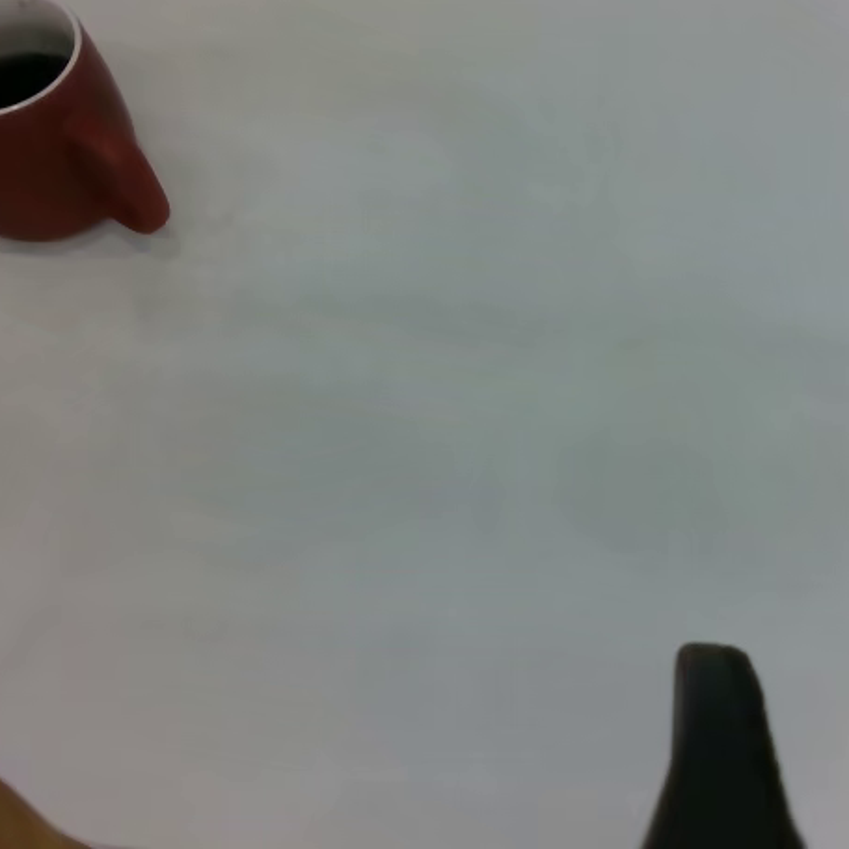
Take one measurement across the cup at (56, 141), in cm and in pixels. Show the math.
Actual size ≈ 11.1 cm
Edge pixels: (56, 4), (56, 241)
Size in the image = 241 − 4 = 237 px
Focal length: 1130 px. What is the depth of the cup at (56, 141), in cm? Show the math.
Depth = focal length × actual size / size in the image = 1130 × 11.1 / 237 = 52.9 cm
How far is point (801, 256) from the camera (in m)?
0.592
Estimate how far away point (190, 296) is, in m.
0.556
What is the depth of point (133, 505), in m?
0.505
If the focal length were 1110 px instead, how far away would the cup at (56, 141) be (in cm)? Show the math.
Depth = focal length × actual size / size in the image = 1110 × 11.1 / 237 = 52.0 cm
